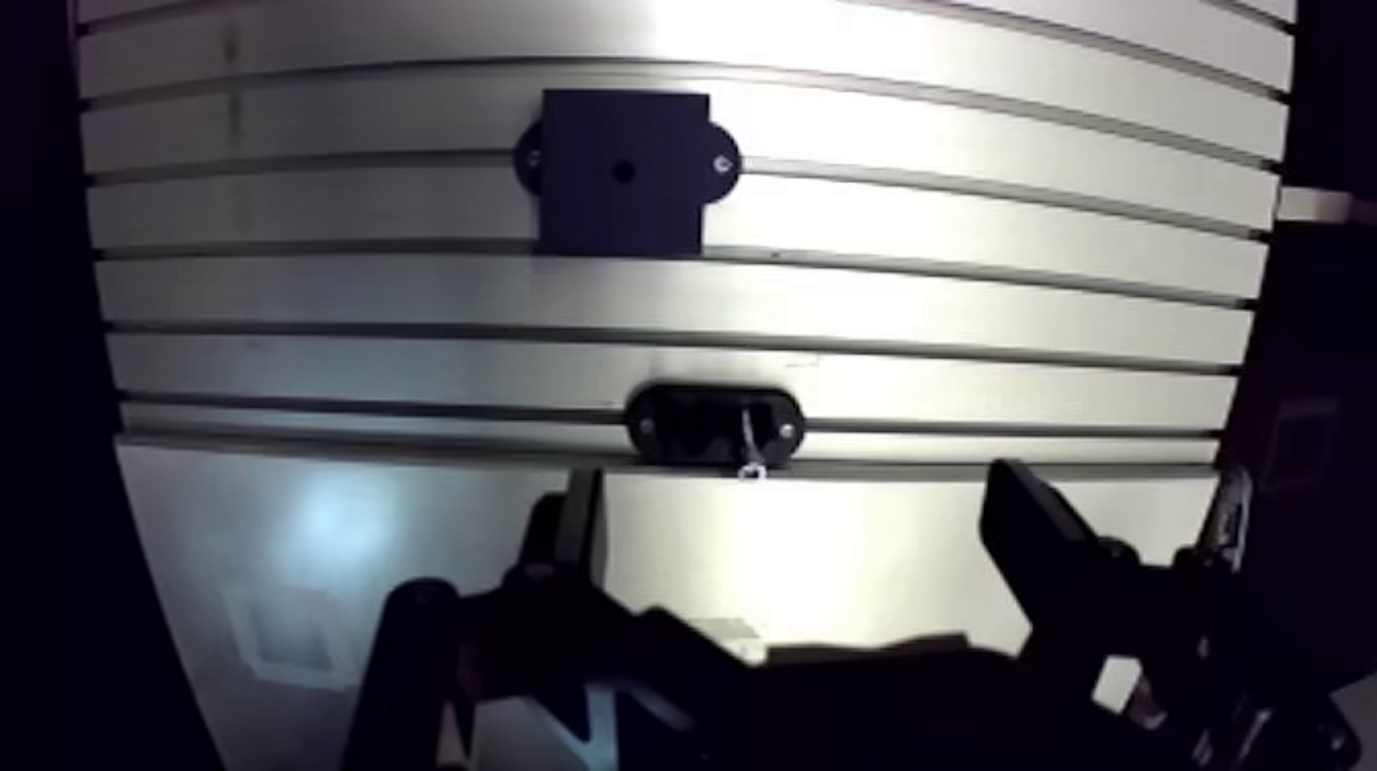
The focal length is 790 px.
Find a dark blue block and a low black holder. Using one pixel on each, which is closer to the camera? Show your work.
Dark blue block: at (623, 171), depth ≈ 34.4 cm
Low black holder: at (710, 425), depth ≈ 45.0 cm
Compare the depths: 34.4 < 45.0
Closer: dark blue block
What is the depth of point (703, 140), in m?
0.336
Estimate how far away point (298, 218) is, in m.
0.413
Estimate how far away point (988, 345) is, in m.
0.447
